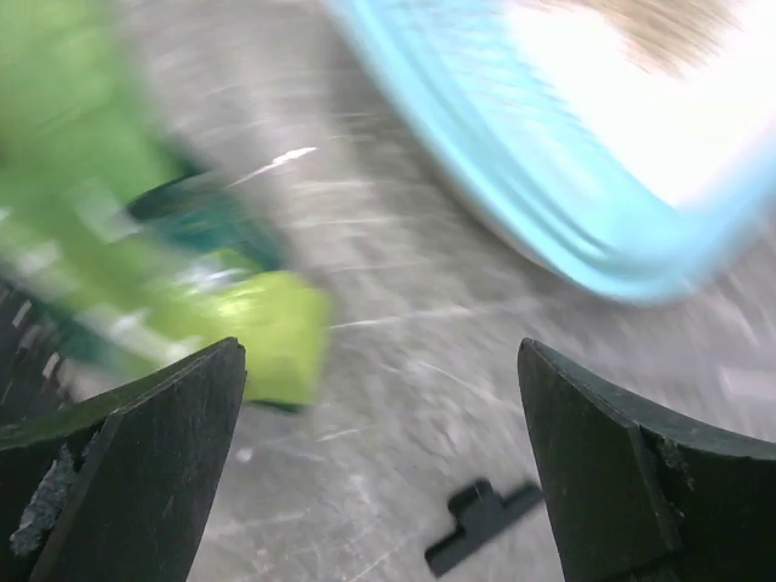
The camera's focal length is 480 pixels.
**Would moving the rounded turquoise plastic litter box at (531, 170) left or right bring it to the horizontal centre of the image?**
Left.

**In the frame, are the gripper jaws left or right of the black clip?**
Left.

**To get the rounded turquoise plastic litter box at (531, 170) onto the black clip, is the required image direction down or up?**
Down.

